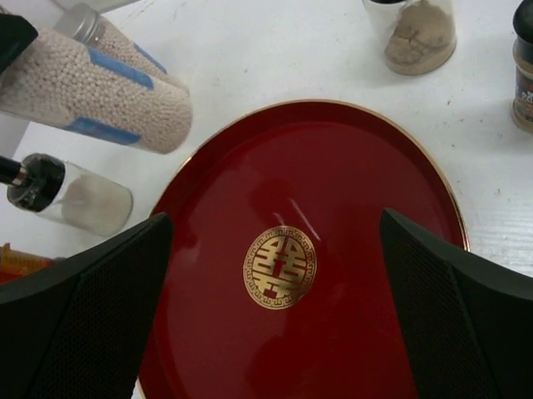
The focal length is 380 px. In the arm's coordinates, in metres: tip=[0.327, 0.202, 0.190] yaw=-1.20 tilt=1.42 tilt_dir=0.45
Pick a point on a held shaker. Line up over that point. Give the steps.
Held shaker: pixel (102, 94)
Going straight down, the gripper lands at: (389, 296)
Offset right in the picture ≈ -0.115 m
Offset up in the picture ≈ 0.103 m
Picture right, in the arm's axes = (cos(yaw), sin(yaw)) = (cos(-1.20), sin(-1.20)) = (0.362, -0.932)
Picture up, in the arm's axes = (-sin(yaw), cos(yaw)) = (0.932, 0.362)
Move = offset right · picture right + offset up · picture up = -0.115 · (0.362, -0.932) + 0.103 · (0.932, 0.362) = (0.054, 0.144) m
New position = tip + move = (0.327, 0.202) + (0.054, 0.144) = (0.381, 0.346) m
Distance to move = √(0.054² + 0.144²) = 0.154 m
Lined up already (within 0.02 m)? 0.154 ≥ 0.02, so no
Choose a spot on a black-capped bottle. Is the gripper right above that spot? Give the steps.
Black-capped bottle: pixel (63, 196)
Going straight down, the gripper lands at: (389, 296)
Offset right in the picture ≈ -0.290 m
Offset up in the picture ≈ 0.114 m
Picture right, in the arm's axes = (cos(yaw), sin(yaw)) = (cos(-1.20), sin(-1.20)) = (0.362, -0.932)
Picture up, in the arm's axes = (-sin(yaw), cos(yaw)) = (0.932, 0.362)
Move = offset right · picture right + offset up · picture up = -0.290 · (0.362, -0.932) + 0.114 · (0.932, 0.362) = (0.001, 0.312) m
New position = tip + move = (0.327, 0.202) + (0.001, 0.312) = (0.328, 0.514) m
Distance to move = √(0.001² + 0.312²) = 0.312 m
Lined up (within 0.02 m)? 0.312 ≥ 0.02, so no
